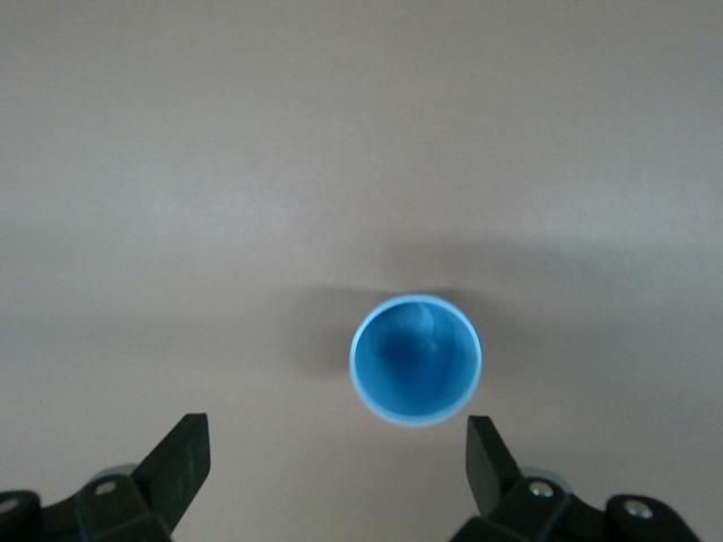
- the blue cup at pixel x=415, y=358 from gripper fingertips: 20.9 centimeters
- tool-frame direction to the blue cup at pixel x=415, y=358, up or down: down
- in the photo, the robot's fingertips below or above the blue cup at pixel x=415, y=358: below
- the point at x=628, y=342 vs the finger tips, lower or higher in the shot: higher
